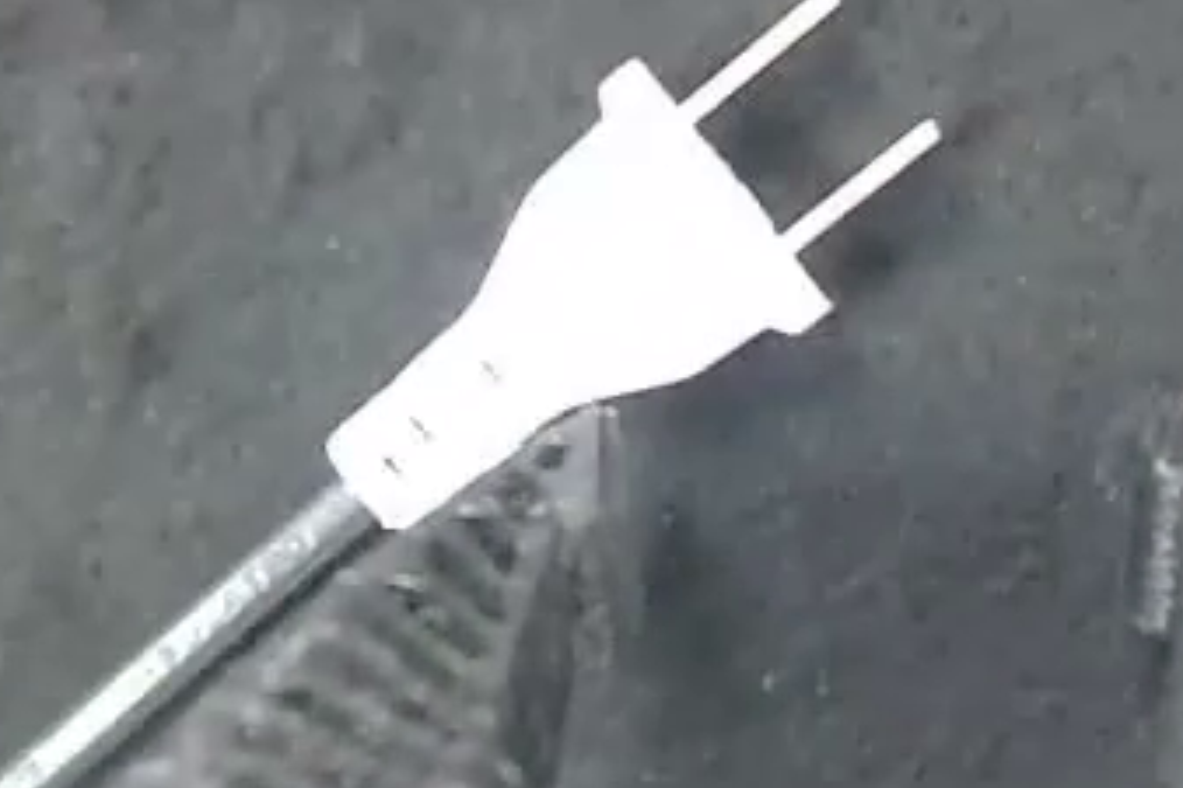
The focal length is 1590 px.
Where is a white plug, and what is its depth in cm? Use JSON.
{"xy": [642, 267], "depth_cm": 12.7}
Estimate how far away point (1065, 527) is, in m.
0.13
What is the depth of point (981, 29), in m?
0.13
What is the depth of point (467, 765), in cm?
9.1
